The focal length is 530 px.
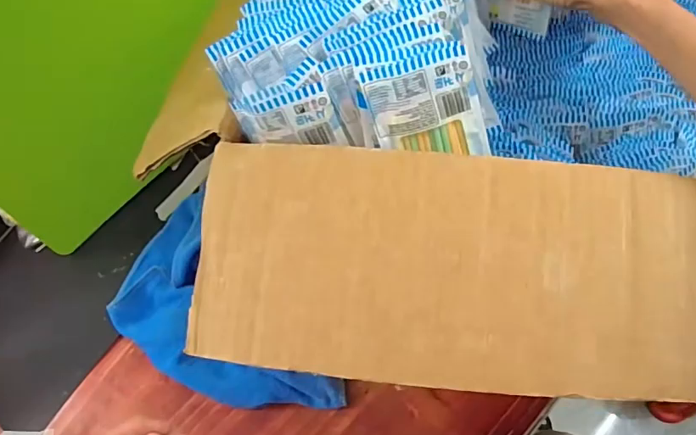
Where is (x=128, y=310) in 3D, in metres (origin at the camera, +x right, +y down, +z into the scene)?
(-0.253, 0.097, 0.556)

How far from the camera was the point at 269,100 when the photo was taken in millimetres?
315

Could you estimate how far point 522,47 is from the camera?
401 mm

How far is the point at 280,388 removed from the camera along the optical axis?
0.491 meters

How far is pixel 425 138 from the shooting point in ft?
1.039

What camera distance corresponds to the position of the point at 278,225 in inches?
11.37

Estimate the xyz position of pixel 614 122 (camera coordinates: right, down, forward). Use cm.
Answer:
(19.7, -7.6, 35.6)

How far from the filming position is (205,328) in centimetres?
28.5

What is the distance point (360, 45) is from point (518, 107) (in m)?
0.138

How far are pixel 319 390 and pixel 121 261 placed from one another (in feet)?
0.975

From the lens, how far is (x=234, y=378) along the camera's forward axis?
0.501m

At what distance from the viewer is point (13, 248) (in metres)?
0.658

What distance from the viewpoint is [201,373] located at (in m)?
0.507

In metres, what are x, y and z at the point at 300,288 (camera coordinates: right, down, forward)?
(-0.025, 0.037, 0.275)
